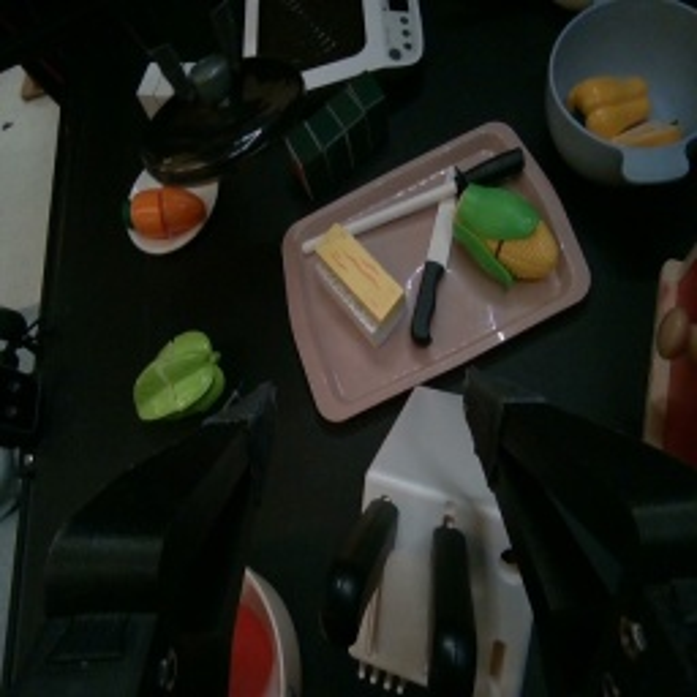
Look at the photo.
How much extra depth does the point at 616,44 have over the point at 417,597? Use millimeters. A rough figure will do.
175 millimetres
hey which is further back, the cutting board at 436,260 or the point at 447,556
the cutting board at 436,260
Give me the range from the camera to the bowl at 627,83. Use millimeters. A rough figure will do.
340 millimetres
